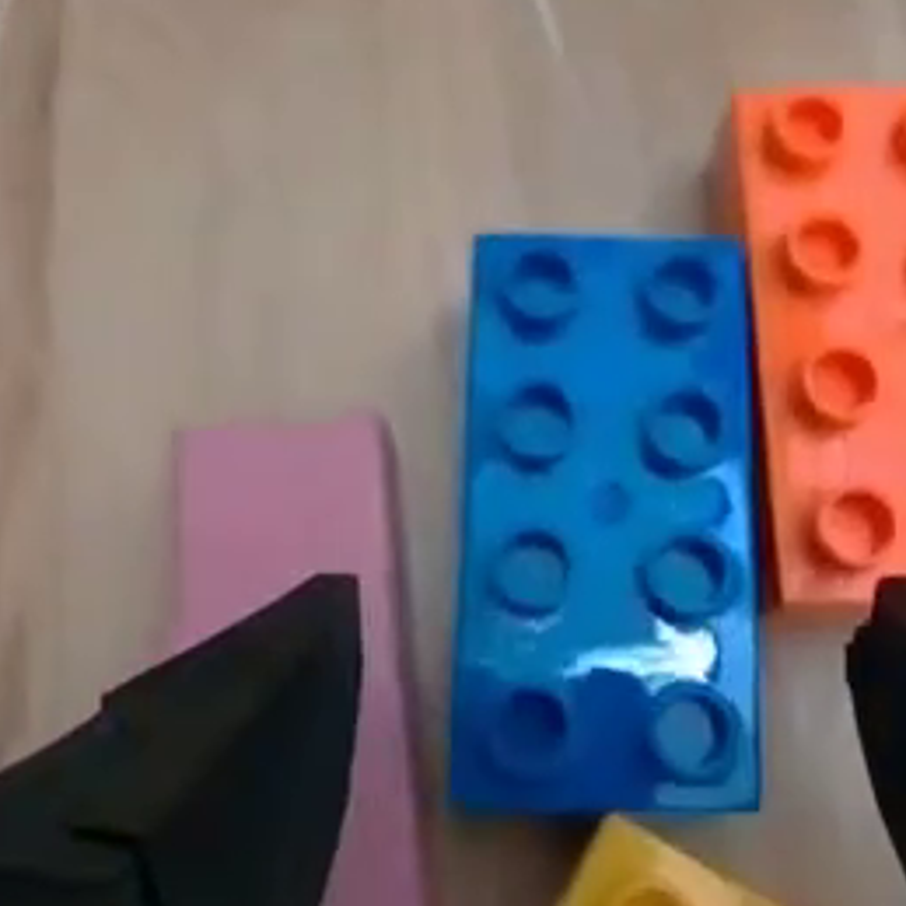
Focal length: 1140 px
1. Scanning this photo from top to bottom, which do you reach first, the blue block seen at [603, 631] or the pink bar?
the pink bar
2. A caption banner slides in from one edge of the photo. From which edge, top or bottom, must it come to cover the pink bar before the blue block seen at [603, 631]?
top
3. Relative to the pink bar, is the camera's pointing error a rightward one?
yes
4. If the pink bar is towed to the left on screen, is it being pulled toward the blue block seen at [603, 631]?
no
